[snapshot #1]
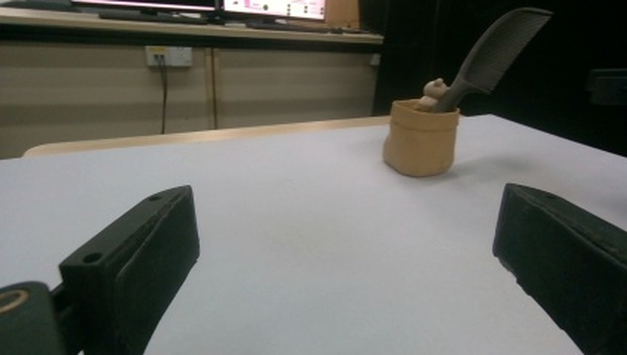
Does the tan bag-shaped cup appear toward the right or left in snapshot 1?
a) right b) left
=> a) right
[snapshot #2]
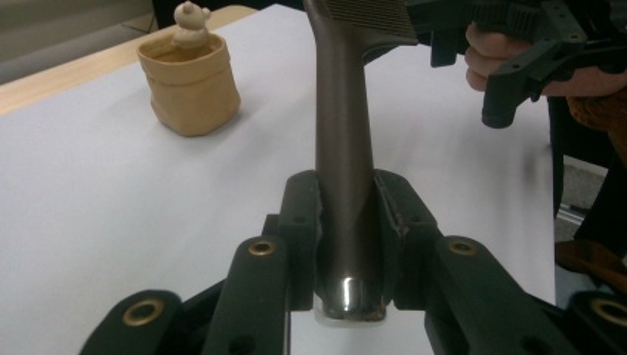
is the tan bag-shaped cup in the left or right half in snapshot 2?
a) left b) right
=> a) left
